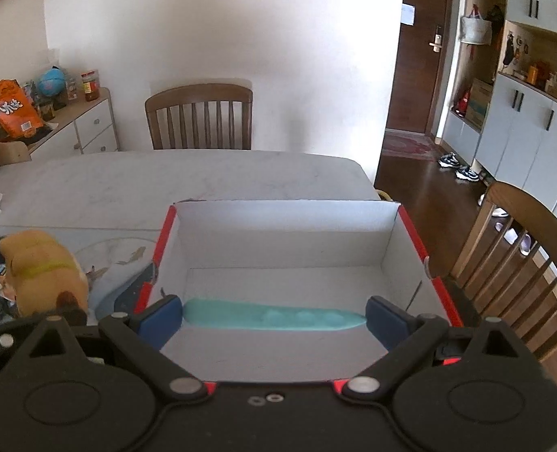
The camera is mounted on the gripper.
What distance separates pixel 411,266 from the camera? Around 0.312 m.
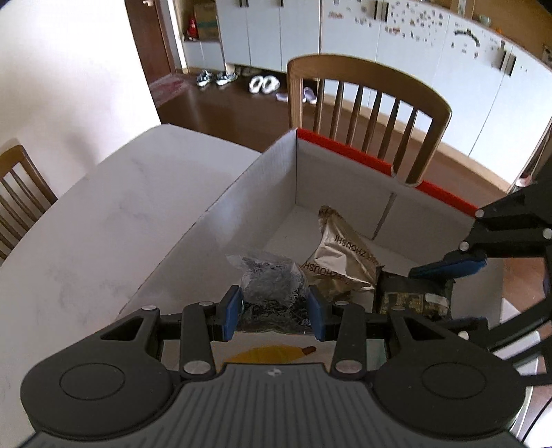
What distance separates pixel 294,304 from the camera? Around 0.139 m.
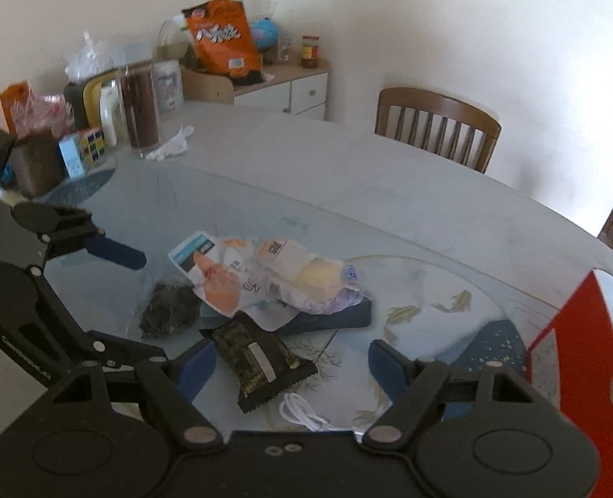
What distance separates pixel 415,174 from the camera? Around 0.476 m.
